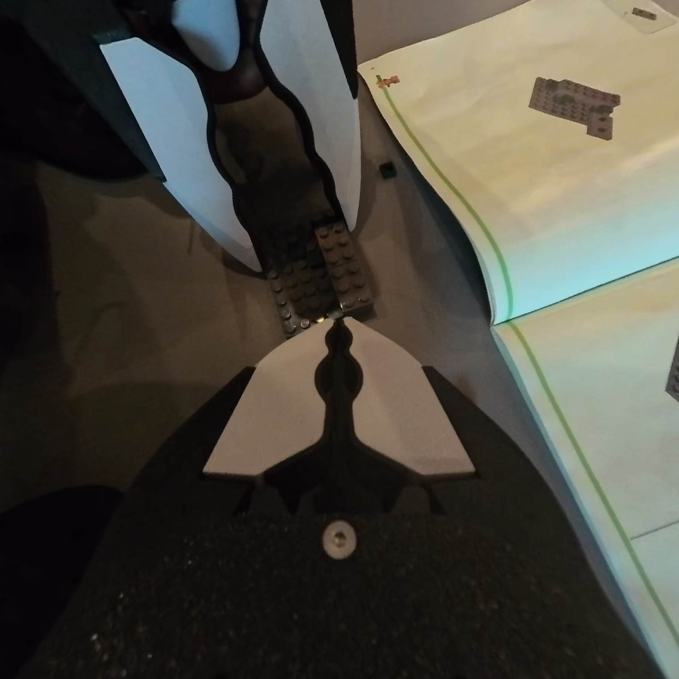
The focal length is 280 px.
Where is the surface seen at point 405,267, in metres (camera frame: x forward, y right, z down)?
(0.154, 0.036, -0.039)

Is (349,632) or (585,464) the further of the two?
(585,464)

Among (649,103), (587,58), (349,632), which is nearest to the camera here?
(349,632)

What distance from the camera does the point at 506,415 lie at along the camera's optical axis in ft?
0.440

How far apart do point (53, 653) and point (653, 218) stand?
22.7cm

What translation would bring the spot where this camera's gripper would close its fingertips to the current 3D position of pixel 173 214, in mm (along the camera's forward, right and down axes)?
(30, -102, -68)

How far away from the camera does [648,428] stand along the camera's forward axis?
12.5cm

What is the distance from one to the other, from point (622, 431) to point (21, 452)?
0.293 m

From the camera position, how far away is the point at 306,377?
0.297ft

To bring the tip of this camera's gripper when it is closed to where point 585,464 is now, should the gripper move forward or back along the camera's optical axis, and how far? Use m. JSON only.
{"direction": "back", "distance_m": 0.020}

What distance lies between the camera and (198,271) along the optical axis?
0.164 m

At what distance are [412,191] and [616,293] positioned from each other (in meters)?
0.114

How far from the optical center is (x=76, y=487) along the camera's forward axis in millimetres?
140

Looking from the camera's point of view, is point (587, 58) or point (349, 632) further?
point (587, 58)

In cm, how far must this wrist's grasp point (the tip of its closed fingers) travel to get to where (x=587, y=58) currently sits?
21.1

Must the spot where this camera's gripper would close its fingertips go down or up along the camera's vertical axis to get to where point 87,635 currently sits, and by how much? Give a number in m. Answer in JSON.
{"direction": "down", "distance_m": 0.053}

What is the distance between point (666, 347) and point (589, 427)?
0.052 m

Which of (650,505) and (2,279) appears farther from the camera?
(2,279)

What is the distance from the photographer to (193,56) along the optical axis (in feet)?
0.406

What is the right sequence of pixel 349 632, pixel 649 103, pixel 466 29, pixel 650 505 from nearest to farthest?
pixel 349 632 < pixel 650 505 < pixel 649 103 < pixel 466 29

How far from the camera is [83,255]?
0.173 meters

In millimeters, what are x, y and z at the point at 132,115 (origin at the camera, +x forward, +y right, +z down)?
(105, -76, -82)

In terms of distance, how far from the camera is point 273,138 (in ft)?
0.593

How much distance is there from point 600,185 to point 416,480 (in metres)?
0.162

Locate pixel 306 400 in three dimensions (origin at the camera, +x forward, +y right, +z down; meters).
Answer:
(0.082, -0.010, 0.018)

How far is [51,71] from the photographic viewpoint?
0.588ft

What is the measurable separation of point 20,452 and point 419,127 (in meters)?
0.282
